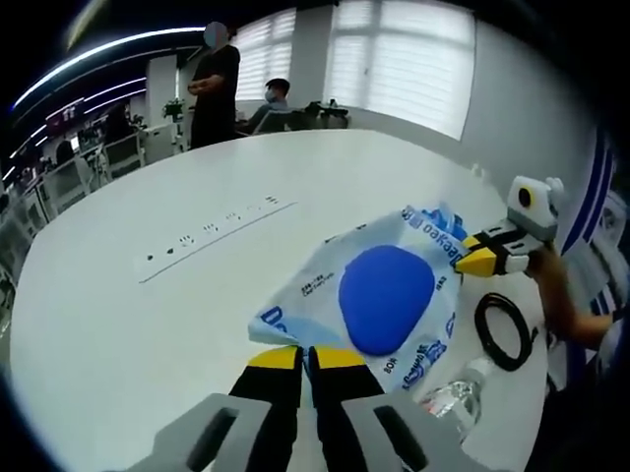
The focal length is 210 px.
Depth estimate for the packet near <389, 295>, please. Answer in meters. 0.149 m
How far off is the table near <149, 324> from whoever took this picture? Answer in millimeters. 164 mm
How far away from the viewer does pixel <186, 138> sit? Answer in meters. 2.215 m
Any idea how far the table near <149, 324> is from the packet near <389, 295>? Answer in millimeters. 240 mm
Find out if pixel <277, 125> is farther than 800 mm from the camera yes
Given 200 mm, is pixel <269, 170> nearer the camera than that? no
